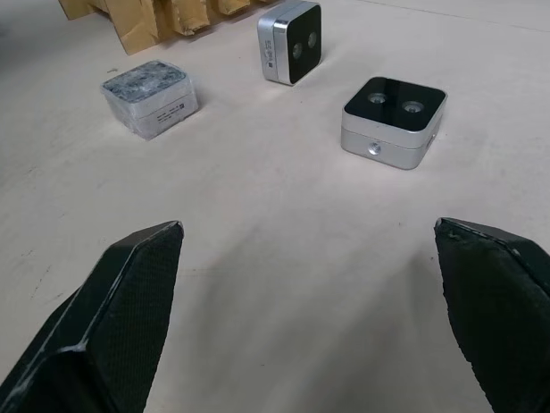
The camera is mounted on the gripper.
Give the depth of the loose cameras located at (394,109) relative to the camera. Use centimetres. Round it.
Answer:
approximately 16 centimetres
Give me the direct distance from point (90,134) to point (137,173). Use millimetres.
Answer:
approximately 58 millimetres
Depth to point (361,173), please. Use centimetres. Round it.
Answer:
approximately 17 centimetres
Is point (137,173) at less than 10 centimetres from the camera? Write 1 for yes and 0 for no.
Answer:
0
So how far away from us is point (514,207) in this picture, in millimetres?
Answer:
approximately 142 millimetres
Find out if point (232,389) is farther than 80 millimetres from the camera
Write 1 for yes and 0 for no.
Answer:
1
